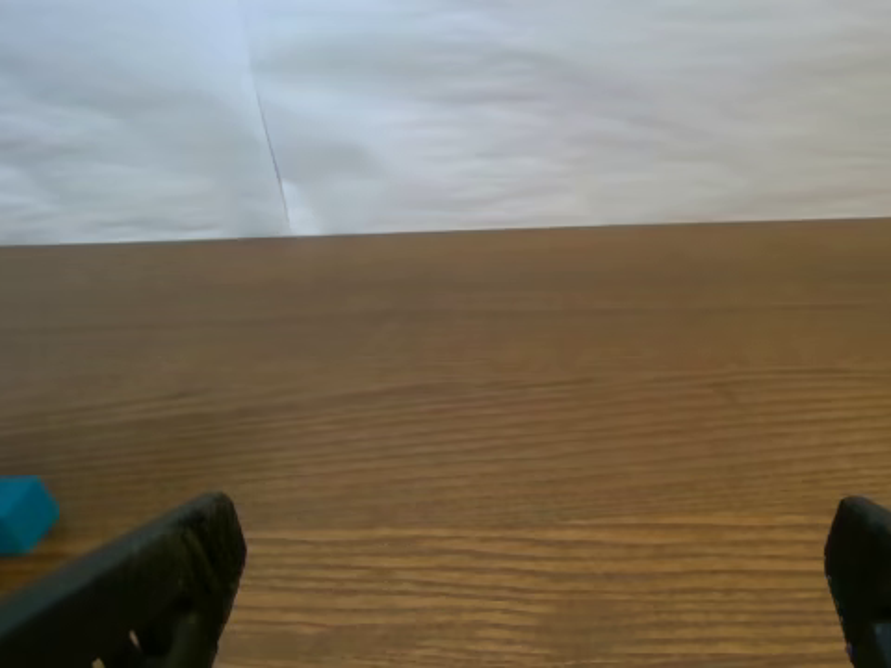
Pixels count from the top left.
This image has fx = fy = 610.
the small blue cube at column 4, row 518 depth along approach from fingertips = 14.2 centimetres
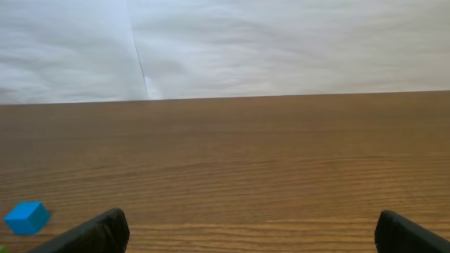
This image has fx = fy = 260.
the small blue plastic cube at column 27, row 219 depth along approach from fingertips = 14.2 centimetres
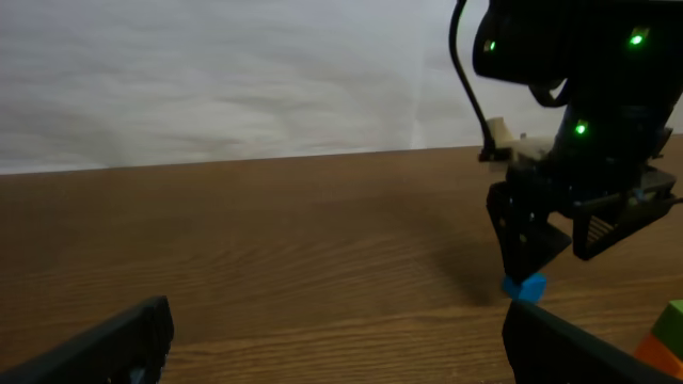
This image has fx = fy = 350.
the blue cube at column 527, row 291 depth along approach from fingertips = 19.1 centimetres
